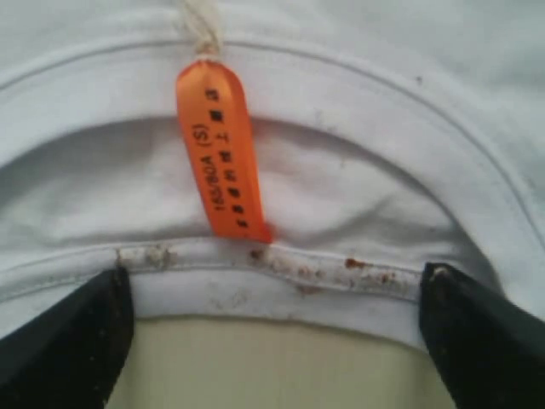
The camera is separated from the spot at column 515, row 147 by 0.112 metres.
Of the spot at column 290, row 83 and the spot at column 157, row 316, nearest the camera position is the spot at column 290, row 83.
The distance from the camera to the spot at column 161, row 119 comes out to 0.108 metres.
Measured from the camera, the spot at column 312, row 230 is 0.114 metres away.
The direct distance between the spot at column 312, row 230 and the spot at column 88, row 126 works out to 0.063 metres.
From the lens, the spot at column 128, row 298 is about 0.116 metres away.
Along the camera's viewing axis, the spot at column 88, row 126 is 0.105 metres out.
The vector from the spot at column 290, row 83 to the spot at column 128, row 298 has a length of 0.073 metres.
